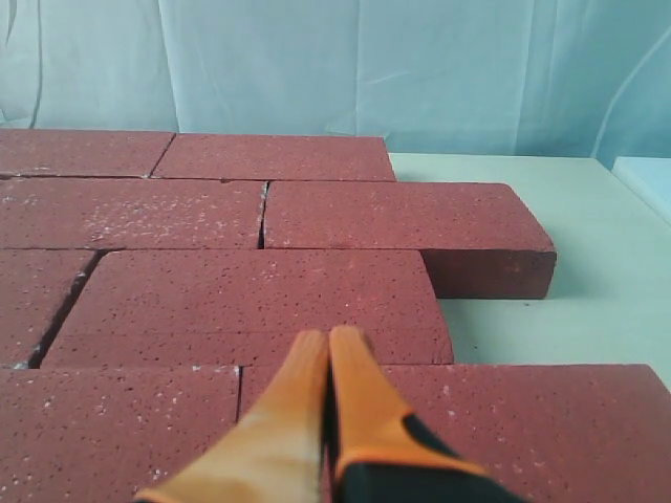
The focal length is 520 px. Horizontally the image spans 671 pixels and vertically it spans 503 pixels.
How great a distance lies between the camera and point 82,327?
31.8cm

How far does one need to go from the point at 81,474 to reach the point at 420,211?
1.043 feet

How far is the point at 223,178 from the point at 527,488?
0.364 meters

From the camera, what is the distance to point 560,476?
0.247 m

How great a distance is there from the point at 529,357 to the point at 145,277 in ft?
0.926

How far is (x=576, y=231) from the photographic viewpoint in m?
0.536

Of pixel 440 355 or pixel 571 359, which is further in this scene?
pixel 571 359

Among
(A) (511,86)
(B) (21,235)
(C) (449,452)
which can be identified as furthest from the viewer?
(A) (511,86)

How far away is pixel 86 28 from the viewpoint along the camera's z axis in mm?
652

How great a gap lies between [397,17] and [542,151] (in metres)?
0.269

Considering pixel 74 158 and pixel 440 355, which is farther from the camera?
pixel 74 158

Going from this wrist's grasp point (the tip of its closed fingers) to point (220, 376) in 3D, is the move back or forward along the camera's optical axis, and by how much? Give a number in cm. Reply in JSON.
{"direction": "forward", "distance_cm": 16.8}

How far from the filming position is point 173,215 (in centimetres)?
43.4

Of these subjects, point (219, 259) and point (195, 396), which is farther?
point (219, 259)

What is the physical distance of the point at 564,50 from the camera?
649 millimetres

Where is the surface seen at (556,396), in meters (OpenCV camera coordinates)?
(0.121, 0.092, 0.286)

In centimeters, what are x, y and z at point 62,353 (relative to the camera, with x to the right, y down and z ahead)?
(-15.6, 7.1, 30.0)

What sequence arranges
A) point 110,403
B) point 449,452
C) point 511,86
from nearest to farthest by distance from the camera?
1. point 449,452
2. point 110,403
3. point 511,86

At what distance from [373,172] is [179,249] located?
21.7 cm

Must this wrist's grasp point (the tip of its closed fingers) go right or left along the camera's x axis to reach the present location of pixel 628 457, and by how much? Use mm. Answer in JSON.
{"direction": "right", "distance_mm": 144}

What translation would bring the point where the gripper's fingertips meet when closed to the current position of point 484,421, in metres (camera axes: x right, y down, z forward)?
(0.079, 0.069, 0.152)

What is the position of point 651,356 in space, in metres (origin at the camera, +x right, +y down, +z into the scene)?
(0.235, 0.095, 0.387)

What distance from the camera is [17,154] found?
0.524m

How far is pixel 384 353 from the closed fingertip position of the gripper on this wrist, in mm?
198

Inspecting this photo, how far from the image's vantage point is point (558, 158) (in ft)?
2.284

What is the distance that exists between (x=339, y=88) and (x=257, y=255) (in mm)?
359

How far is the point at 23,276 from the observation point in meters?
0.358
